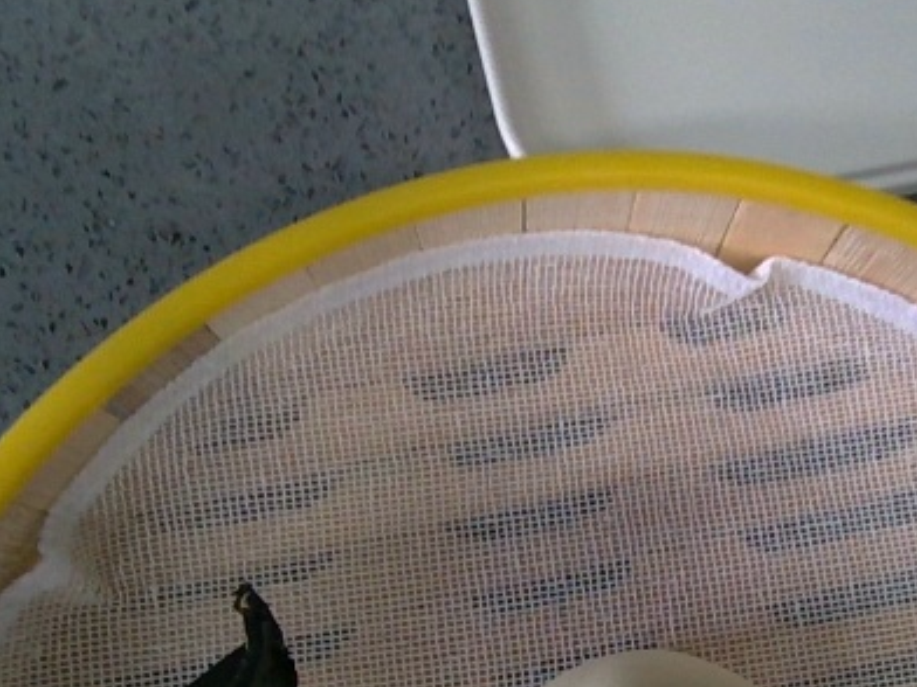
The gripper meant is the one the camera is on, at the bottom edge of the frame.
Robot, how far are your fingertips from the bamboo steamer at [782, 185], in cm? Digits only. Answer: 8.0
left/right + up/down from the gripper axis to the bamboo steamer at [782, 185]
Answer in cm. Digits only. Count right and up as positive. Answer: [2.0, 3.5]
